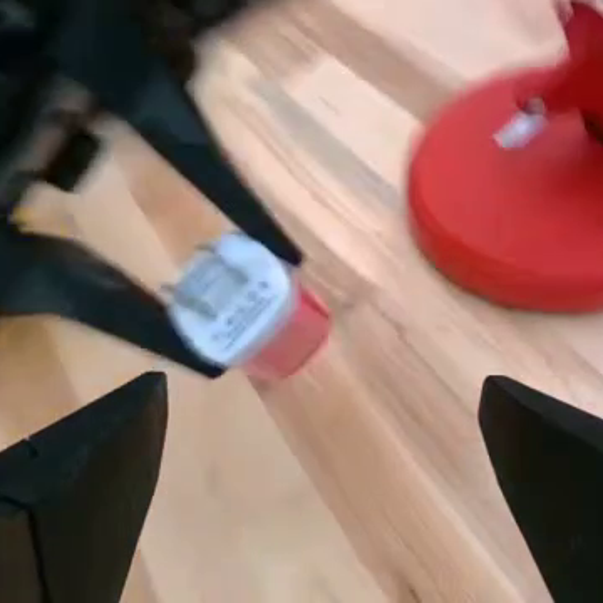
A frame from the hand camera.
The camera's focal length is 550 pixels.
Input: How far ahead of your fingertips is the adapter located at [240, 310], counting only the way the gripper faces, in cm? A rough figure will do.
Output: 3 cm
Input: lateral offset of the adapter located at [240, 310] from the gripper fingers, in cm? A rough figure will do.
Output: left 2 cm
